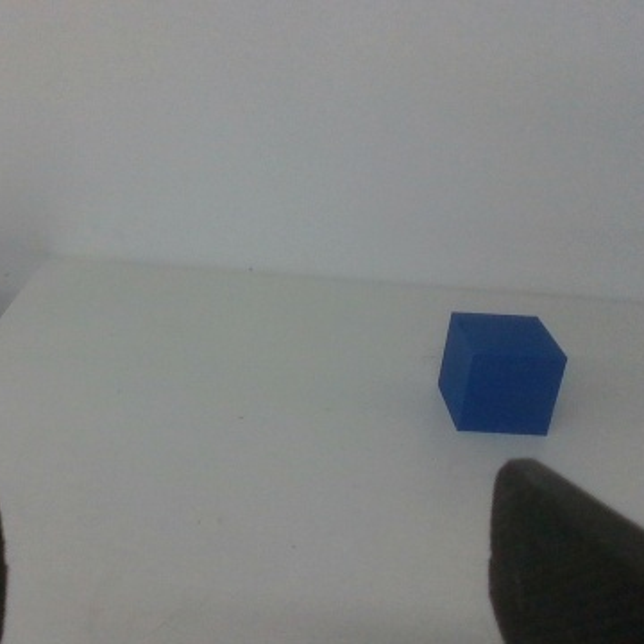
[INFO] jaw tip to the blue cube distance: 0.35 m
